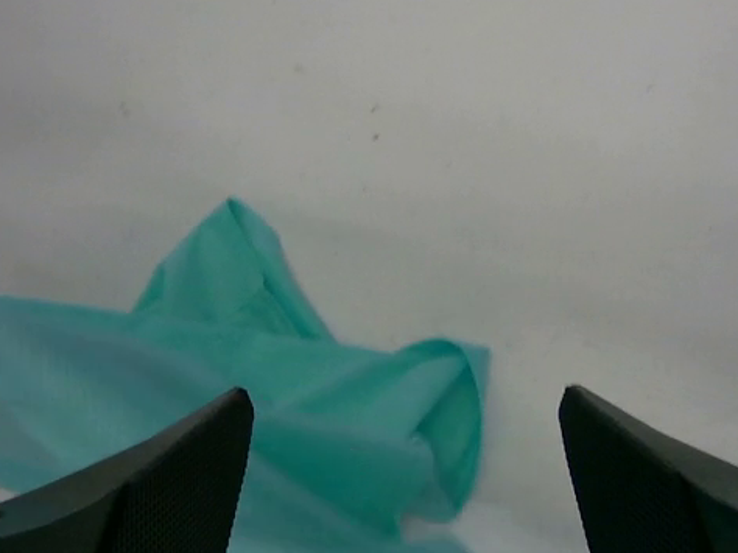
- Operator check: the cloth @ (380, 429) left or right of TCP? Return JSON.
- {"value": "left"}
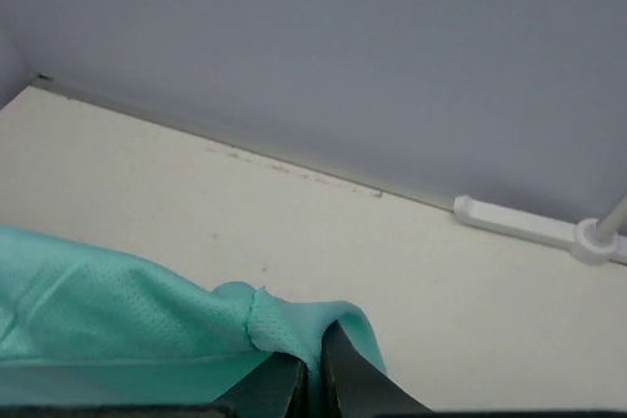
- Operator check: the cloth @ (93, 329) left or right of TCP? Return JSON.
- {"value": "left"}
